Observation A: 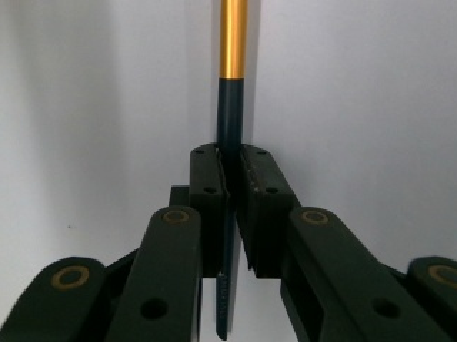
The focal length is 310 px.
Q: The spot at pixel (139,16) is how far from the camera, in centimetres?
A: 9.2 cm.
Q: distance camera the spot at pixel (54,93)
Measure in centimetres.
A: 10.2 cm.
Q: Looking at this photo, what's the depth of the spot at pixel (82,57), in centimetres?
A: 9.7 cm.
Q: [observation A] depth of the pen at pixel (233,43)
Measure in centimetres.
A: 8.6 cm.
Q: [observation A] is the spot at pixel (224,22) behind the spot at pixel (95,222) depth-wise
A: No.
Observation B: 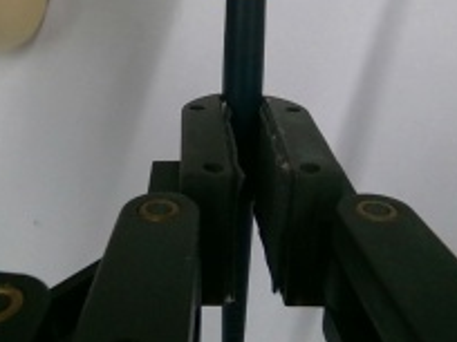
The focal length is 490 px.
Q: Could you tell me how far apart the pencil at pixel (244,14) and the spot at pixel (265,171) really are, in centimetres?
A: 3.1 cm.
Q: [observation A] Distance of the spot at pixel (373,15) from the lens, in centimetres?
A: 9.0 cm.
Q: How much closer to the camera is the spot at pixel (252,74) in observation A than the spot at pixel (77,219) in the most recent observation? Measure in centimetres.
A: 9.6 cm.
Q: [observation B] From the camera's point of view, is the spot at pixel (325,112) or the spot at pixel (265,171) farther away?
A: The spot at pixel (325,112).
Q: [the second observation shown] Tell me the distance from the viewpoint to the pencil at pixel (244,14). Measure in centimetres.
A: 9.4 cm.
